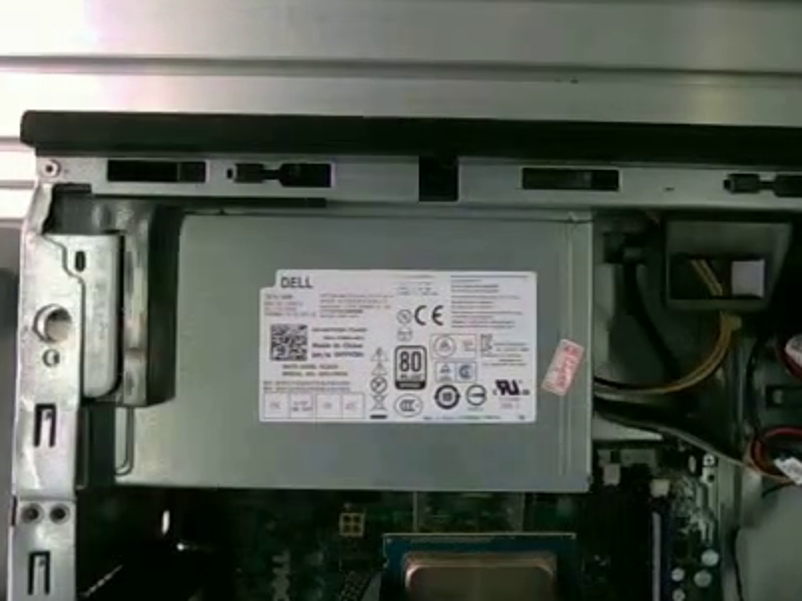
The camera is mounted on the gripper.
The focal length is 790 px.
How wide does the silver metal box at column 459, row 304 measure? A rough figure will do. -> 11 cm.
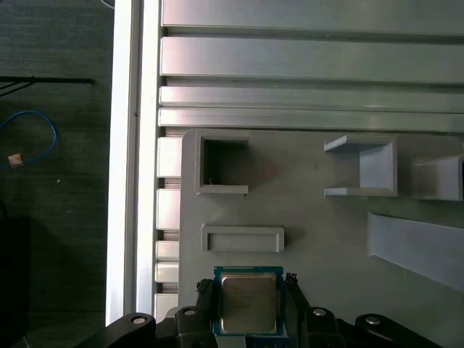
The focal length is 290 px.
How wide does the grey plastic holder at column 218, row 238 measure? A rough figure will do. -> 2 cm.
